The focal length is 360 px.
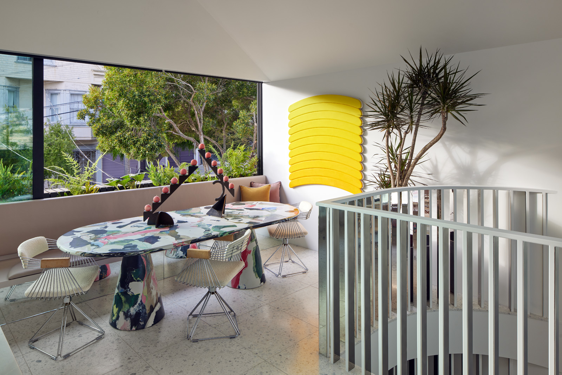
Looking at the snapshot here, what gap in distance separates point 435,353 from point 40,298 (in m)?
3.50

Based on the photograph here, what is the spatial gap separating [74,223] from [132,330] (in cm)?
167

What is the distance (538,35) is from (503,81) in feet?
1.54

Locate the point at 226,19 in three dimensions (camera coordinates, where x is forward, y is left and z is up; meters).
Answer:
(4.72, 0.72, 2.21)

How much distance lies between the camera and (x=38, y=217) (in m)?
3.87

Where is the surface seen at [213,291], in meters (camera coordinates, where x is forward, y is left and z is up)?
(3.12, 0.58, -0.90)

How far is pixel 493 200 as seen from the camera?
11.3ft

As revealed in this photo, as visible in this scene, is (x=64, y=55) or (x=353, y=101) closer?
(x=64, y=55)

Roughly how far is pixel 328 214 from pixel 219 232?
1223 mm

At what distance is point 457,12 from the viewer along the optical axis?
330 cm

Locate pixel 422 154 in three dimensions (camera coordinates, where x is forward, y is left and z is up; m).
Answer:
(3.79, -1.49, 0.35)

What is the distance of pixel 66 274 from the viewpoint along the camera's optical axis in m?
2.89

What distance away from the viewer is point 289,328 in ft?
10.5

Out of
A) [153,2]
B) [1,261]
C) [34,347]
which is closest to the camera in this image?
[34,347]

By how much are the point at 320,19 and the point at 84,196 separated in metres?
3.40

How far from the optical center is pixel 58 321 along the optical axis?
10.8ft

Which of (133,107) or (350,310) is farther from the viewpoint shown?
(133,107)

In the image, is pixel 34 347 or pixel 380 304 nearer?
pixel 380 304

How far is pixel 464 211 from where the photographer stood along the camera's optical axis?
3.93 metres

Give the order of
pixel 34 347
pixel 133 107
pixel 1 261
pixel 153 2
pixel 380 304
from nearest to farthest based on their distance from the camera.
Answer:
pixel 380 304
pixel 34 347
pixel 1 261
pixel 153 2
pixel 133 107

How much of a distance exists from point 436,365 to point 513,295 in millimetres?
1530

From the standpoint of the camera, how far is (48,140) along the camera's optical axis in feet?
17.7

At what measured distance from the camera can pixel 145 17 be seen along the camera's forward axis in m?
4.20
